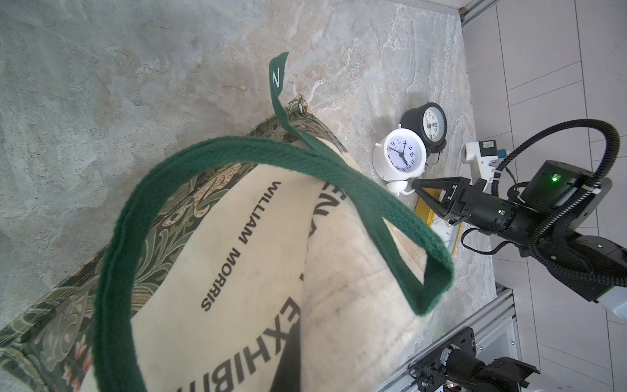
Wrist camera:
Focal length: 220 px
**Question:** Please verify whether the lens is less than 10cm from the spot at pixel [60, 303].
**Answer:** no

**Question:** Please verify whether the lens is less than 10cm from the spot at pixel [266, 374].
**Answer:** yes

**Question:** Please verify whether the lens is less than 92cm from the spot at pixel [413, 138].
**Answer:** yes

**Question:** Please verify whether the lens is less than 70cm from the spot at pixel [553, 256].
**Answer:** yes

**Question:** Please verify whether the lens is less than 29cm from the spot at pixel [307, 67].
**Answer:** no

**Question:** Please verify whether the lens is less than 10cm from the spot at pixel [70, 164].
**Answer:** no

